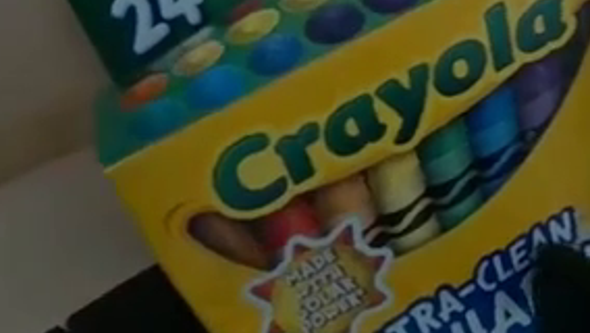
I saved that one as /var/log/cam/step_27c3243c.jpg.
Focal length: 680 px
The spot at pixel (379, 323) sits 9.3 centimetres from the camera.
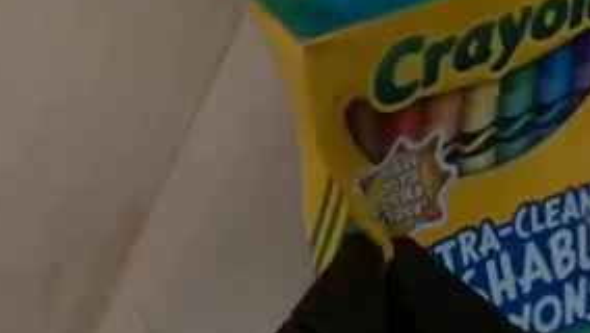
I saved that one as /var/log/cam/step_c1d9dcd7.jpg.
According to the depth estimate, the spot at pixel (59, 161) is 18.3 centimetres from the camera.
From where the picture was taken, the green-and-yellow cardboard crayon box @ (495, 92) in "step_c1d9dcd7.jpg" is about 11.0 centimetres away.
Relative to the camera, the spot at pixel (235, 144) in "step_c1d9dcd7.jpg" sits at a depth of 18.3 centimetres.
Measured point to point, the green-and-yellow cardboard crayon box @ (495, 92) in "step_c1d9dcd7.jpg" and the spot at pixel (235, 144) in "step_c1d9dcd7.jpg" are 8.8 centimetres apart.
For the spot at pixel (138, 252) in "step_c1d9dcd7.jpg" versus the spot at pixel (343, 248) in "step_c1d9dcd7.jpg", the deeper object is the spot at pixel (138, 252) in "step_c1d9dcd7.jpg".
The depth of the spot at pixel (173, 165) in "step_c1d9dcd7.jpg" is 18.3 centimetres.
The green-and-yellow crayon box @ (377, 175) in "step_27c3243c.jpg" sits 8.5 centimetres from the camera.
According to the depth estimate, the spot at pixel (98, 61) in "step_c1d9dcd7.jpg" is 18.3 centimetres from the camera.
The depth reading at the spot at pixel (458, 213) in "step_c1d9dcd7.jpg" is 11.1 centimetres.
